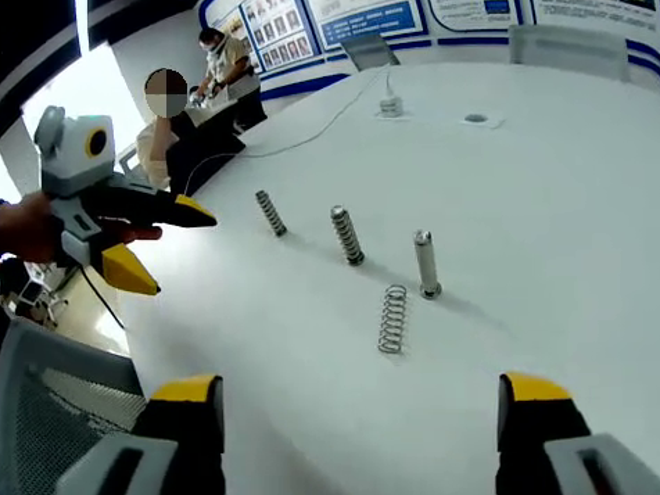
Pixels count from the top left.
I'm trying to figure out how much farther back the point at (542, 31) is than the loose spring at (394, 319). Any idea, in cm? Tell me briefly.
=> Looks like 32.8 cm.
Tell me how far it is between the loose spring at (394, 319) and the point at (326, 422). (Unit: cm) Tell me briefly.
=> Estimated: 8.9 cm.
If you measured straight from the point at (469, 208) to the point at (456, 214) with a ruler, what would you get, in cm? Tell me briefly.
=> 1.5 cm
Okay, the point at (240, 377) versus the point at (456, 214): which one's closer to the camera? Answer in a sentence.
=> The point at (240, 377) is the nearer one.
